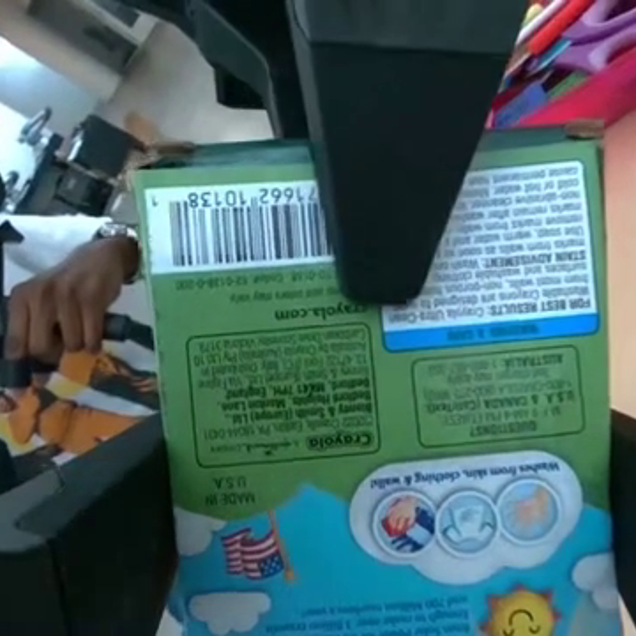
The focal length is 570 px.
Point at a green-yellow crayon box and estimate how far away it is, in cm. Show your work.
Location: (386, 433)
Opposite edges: (163, 400), (606, 381)
Apparent size = sqrt((606 - 163)**2 + (400 - 381)**2) = 443 px
Actual size ~ 6.7 cm
Distance from the camera = focal length * actual size / apparent size = 570 * 6.7 / 443 = 8.6 cm
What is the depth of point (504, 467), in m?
0.09
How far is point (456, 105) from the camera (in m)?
0.07
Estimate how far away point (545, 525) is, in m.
0.09
